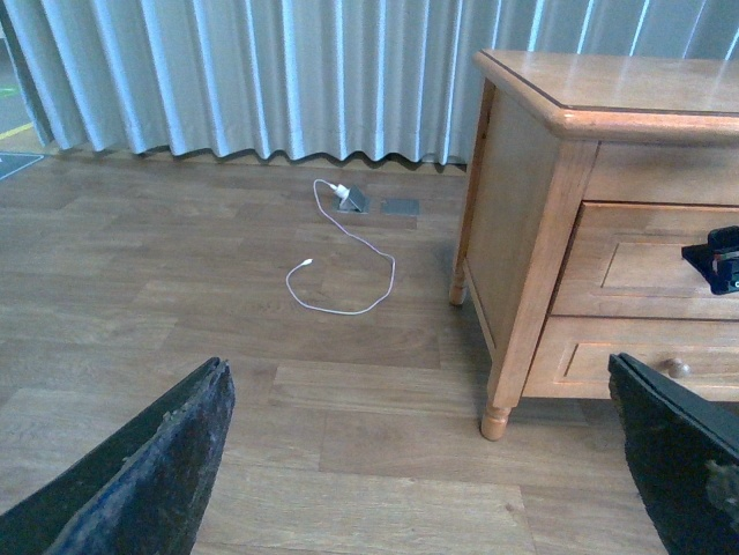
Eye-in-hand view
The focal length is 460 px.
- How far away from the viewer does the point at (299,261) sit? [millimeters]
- ~1171 mm
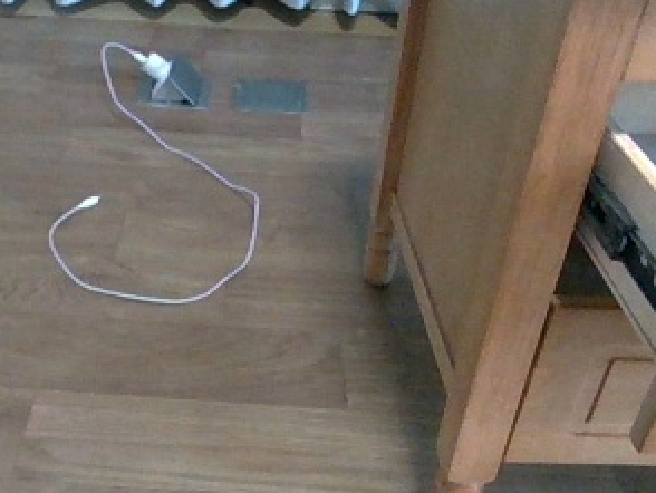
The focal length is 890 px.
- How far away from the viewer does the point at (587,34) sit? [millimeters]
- ~481 mm
